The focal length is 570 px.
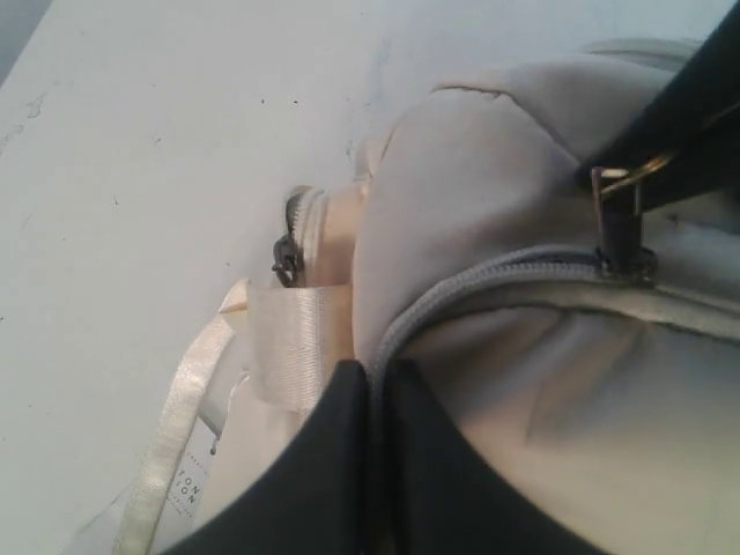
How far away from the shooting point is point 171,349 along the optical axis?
34.2 centimetres

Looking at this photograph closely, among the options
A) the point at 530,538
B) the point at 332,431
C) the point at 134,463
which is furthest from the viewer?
the point at 134,463

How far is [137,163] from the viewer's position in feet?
1.261

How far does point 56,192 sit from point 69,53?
113mm

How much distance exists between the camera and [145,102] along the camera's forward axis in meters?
0.398

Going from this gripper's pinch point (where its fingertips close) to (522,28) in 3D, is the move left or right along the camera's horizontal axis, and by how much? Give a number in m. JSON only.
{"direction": "right", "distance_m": 0.090}

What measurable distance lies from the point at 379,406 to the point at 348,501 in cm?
3.8

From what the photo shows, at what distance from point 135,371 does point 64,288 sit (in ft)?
0.258

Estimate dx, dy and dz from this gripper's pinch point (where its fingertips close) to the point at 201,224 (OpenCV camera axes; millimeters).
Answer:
(-107, -49, 241)

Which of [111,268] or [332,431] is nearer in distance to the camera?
[332,431]

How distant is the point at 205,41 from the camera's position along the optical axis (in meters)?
0.402

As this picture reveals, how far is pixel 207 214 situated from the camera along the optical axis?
1.186ft

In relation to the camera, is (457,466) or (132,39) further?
(132,39)

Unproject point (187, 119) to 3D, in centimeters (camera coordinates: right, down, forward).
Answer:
(-12.1, -8.9, 38.5)

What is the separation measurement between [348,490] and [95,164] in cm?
37.9

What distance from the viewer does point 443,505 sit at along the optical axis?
0.225ft

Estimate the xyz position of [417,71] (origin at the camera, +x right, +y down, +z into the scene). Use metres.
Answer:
(0.031, -0.112, 0.355)

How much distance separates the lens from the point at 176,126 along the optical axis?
1.264ft

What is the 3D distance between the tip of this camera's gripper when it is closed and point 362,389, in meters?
0.019

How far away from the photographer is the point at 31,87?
1.393 ft

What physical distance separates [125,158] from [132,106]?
0.130 ft

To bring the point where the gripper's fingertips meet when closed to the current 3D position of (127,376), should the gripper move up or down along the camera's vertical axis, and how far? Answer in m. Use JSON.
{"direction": "down", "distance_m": 0.043}

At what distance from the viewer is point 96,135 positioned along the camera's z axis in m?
0.399

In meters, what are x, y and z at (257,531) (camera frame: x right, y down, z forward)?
(-0.012, 0.031, 0.063)

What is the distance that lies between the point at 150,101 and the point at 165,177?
6.1cm

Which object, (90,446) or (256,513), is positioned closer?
(256,513)

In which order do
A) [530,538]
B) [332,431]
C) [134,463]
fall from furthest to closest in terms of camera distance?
[134,463] → [332,431] → [530,538]
